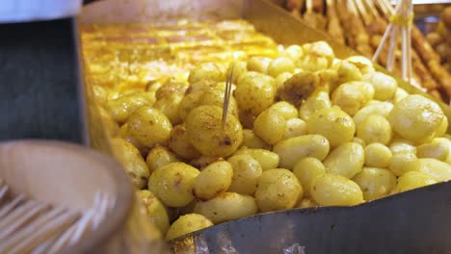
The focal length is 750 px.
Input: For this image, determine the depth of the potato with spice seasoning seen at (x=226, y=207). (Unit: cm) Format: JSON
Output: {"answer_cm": 53.8}
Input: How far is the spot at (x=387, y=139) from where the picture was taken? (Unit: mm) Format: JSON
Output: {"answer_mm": 619}
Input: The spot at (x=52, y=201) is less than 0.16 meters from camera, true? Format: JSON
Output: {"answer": false}
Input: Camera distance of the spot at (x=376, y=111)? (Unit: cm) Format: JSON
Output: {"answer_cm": 64.6}
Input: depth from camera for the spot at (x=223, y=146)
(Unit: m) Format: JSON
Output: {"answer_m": 0.559}
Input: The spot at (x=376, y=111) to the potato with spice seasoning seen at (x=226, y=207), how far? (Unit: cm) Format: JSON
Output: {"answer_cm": 18.2}
